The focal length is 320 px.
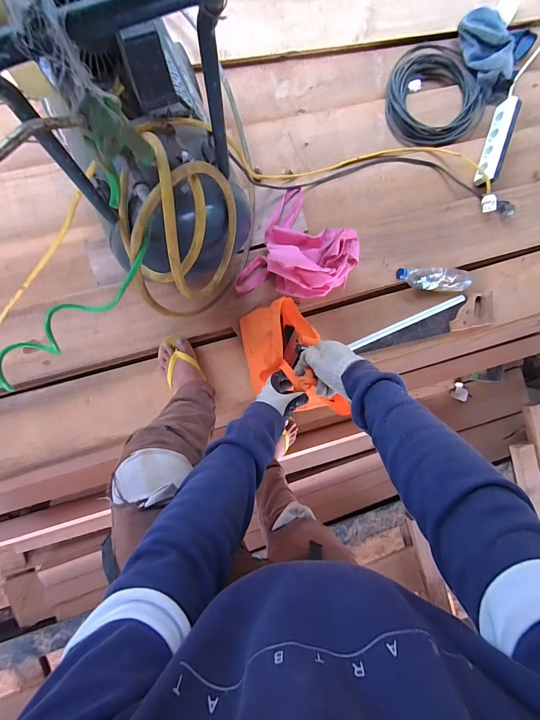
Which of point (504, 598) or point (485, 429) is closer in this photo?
point (504, 598)

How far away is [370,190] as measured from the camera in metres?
0.960

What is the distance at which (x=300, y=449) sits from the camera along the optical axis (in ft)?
4.036

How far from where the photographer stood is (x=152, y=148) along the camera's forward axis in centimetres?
39.8

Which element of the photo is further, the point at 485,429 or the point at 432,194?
the point at 485,429

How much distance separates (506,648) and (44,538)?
1.494m

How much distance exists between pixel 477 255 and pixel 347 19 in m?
0.820

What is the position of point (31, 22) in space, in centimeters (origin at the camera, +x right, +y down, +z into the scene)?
(-15.9, -22.6, 21.2)

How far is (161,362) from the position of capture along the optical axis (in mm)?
853

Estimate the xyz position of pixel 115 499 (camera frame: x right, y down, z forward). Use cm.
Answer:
(-20.5, 18.4, 41.9)

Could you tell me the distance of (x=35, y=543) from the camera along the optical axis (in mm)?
1192

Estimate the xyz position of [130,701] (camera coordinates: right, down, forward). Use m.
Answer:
(-0.088, 0.216, 0.200)

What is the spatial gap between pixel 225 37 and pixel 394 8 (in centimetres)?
54.2

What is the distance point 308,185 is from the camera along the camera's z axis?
91.7cm

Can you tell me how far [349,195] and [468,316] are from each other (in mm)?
517

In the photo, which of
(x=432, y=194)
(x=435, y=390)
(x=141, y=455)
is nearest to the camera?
(x=141, y=455)

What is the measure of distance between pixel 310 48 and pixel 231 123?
0.361 m

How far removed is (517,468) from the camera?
4.191ft

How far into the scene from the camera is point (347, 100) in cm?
99.9

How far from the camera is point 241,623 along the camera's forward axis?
0.886ft

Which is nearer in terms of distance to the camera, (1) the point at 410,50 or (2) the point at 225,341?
(2) the point at 225,341

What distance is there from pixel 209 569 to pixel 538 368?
9.115 feet

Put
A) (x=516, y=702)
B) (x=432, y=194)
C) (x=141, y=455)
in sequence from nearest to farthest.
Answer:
(x=516, y=702), (x=141, y=455), (x=432, y=194)
